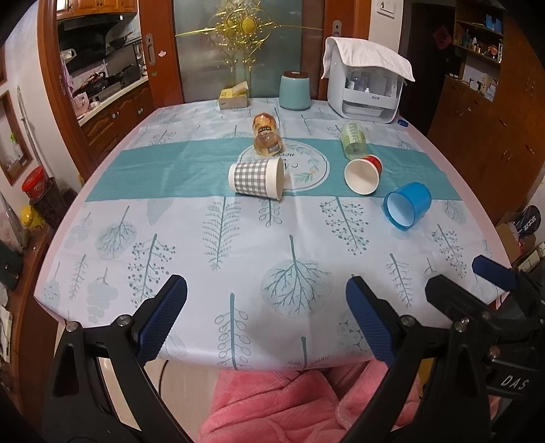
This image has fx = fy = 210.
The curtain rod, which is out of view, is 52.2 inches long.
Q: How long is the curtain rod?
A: The curtain rod is 52.2 inches long.
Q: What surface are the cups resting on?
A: A table with a leaf-patterned cover
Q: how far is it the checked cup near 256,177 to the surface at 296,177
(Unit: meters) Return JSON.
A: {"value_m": 0.120}
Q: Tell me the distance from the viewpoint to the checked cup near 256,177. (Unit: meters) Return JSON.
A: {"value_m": 0.347}
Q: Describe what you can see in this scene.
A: Several cups and small containers sit on a table with a leaf-patterned cover, and a white appliance with a cloth over it stands at the far end. Black gripper fingers reach in from the bottom and right edges. Behind the table are wooden cabinets and a frosted glass panel with a gold design, and a kitchen area shows at the left.
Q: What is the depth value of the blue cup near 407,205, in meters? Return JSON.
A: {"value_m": 0.318}
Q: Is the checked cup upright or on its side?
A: On its side
